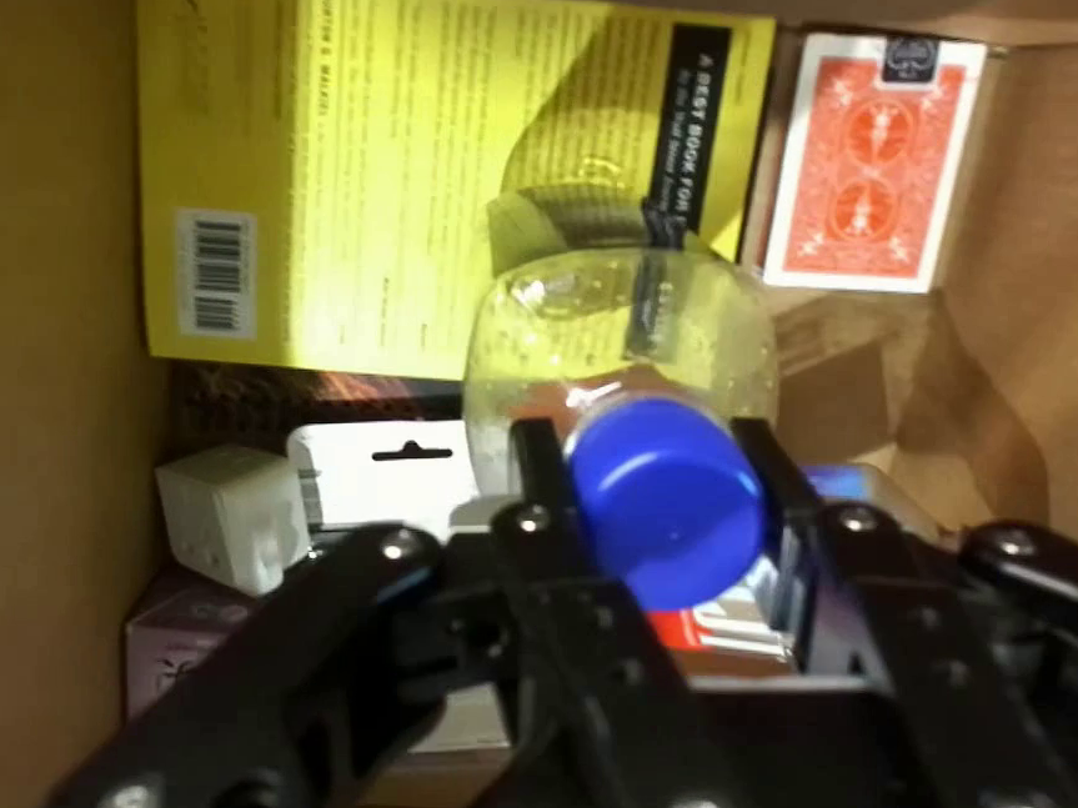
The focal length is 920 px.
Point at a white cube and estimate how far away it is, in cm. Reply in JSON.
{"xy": [235, 515], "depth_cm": 34.0}
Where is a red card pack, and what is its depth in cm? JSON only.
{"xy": [871, 159], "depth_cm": 34.1}
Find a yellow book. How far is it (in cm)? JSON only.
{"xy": [429, 159], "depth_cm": 31.4}
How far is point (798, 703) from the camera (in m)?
0.095
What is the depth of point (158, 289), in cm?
32.6
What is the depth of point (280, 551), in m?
0.355
